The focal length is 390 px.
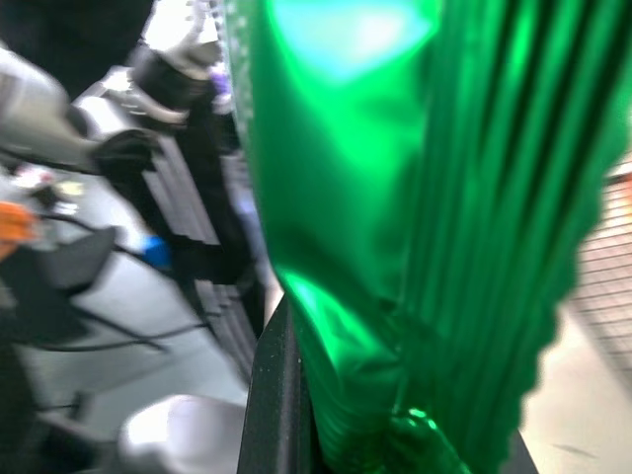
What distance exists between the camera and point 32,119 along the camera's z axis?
302 mm

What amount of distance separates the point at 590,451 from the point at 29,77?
1.481 feet

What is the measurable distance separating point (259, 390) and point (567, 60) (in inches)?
2.58

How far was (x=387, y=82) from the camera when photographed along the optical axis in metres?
0.051

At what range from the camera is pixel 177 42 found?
1.000 ft

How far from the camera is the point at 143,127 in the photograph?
0.346m

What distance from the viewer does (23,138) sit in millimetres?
304

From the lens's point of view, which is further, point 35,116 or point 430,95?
point 35,116

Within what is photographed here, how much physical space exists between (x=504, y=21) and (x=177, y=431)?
0.415m

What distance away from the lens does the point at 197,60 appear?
31.7 cm

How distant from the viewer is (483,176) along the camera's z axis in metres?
0.053

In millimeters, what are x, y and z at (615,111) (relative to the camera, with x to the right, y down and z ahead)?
(42, -17, 53)

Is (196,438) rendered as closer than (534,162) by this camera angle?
No

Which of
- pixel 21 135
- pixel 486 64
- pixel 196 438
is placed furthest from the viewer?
pixel 196 438

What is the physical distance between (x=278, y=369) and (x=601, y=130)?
5.9 centimetres

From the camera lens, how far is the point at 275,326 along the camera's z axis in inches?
2.81

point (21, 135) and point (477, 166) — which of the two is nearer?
point (477, 166)

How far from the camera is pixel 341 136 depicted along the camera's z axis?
5.2 centimetres

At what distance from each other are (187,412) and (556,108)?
42.1cm

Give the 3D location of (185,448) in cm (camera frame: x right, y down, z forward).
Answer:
(-11.8, 20.0, 36.5)

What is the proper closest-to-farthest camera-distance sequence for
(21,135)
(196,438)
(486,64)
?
(486,64) < (21,135) < (196,438)

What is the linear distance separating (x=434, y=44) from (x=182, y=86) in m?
0.326

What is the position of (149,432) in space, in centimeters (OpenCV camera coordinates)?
(-15.1, 18.4, 36.3)
